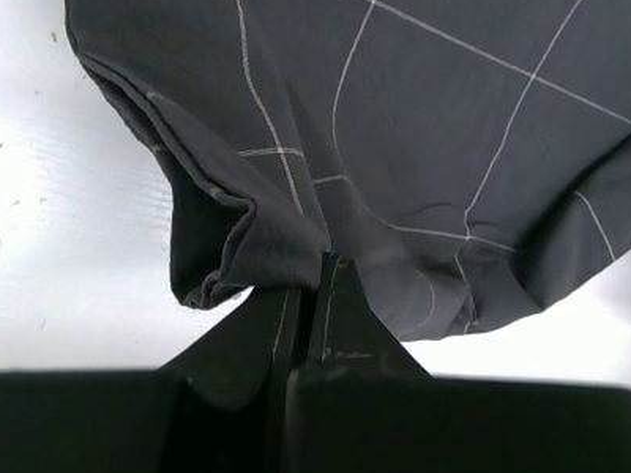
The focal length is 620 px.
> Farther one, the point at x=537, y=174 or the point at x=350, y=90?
The point at x=537, y=174
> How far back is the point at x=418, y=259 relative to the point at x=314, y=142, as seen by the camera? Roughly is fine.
~5 centimetres
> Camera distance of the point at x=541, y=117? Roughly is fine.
~30 centimetres
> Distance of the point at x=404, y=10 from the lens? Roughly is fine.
~24 centimetres
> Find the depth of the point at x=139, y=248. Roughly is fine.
~25 centimetres
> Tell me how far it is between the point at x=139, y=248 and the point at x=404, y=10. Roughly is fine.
~14 centimetres
